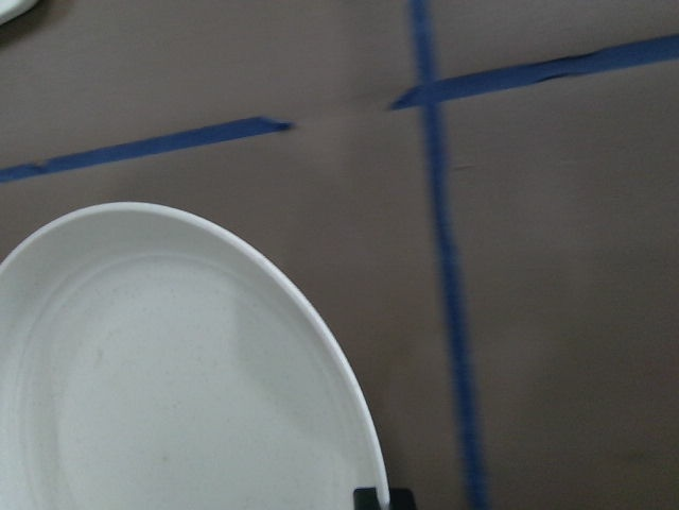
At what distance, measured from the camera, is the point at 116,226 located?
196 mm

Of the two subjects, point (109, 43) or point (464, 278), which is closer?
point (464, 278)

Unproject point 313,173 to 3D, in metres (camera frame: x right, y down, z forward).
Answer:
(-0.015, -0.043, 0.263)

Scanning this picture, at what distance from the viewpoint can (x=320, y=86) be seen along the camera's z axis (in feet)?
0.847

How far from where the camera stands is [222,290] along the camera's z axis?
197mm

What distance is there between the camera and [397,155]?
24.6cm

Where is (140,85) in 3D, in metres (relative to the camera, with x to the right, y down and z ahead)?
(-0.122, -0.102, 0.300)

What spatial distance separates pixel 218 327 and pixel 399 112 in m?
0.136

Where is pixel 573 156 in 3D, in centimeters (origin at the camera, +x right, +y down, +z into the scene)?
(10.4, -4.3, 21.9)

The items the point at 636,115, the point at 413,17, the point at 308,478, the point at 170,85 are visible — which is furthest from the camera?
the point at 170,85

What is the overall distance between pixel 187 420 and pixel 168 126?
17.5 cm

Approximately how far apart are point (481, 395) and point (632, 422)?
6.5 centimetres

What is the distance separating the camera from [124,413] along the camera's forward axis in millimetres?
217

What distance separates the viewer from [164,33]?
29.1 centimetres

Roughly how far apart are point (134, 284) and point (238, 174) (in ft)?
0.316

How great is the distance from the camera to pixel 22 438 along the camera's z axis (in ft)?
0.755

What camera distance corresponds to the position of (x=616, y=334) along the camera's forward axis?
0.217 meters

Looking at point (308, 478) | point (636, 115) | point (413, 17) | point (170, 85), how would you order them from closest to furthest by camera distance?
point (308, 478) → point (636, 115) → point (413, 17) → point (170, 85)

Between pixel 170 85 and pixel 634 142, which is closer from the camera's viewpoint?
pixel 634 142

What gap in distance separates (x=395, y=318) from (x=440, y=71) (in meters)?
0.123

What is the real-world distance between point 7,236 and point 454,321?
316 mm

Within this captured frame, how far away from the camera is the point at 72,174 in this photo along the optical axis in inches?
12.74
